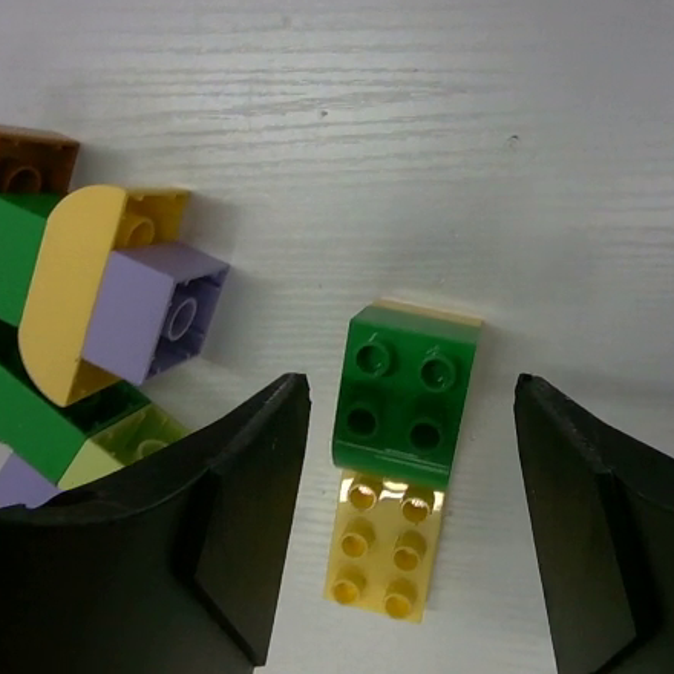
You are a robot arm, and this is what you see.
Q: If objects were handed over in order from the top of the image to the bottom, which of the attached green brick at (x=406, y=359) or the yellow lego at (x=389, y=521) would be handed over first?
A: The attached green brick.
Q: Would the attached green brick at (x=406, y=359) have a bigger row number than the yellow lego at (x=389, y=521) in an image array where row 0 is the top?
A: No.
